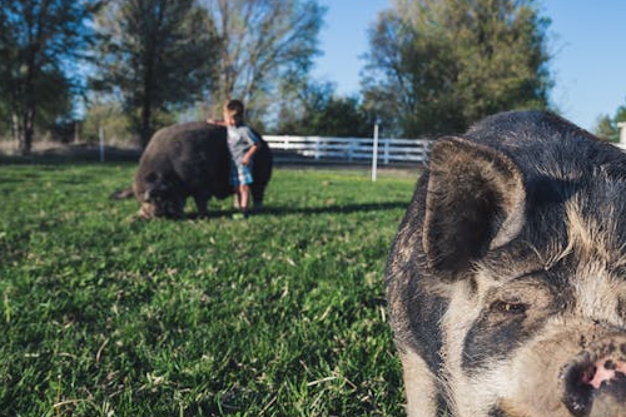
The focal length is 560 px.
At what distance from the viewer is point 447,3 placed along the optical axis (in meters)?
35.2

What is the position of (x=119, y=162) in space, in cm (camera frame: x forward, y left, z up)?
(2939, 961, 228)

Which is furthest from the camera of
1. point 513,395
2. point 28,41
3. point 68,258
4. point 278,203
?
point 28,41

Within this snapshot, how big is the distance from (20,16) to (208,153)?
26638 mm

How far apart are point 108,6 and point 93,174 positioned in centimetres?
2224

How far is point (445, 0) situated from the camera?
116 feet

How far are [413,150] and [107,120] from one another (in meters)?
26.6

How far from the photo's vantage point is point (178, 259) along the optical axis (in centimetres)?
574

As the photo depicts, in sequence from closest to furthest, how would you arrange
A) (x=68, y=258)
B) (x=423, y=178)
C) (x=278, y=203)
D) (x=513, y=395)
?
(x=513, y=395)
(x=423, y=178)
(x=68, y=258)
(x=278, y=203)

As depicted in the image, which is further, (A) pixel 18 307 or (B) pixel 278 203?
(B) pixel 278 203

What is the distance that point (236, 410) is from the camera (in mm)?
2797

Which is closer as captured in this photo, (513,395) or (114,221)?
(513,395)

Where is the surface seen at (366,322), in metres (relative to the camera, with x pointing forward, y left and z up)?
(3.86, -0.37, -0.79)

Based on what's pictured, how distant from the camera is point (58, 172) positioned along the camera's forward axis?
19.5 metres

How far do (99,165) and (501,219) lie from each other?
24434mm

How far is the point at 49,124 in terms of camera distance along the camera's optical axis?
41101mm

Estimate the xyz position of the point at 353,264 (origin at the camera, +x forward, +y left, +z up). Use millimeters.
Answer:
(5560, -411, -563)

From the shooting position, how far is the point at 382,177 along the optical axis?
2224 centimetres

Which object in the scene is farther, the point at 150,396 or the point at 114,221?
the point at 114,221

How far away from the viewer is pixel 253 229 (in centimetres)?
760

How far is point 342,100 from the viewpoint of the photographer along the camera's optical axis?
47.2 m

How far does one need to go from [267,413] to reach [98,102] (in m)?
39.2

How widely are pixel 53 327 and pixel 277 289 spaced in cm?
162
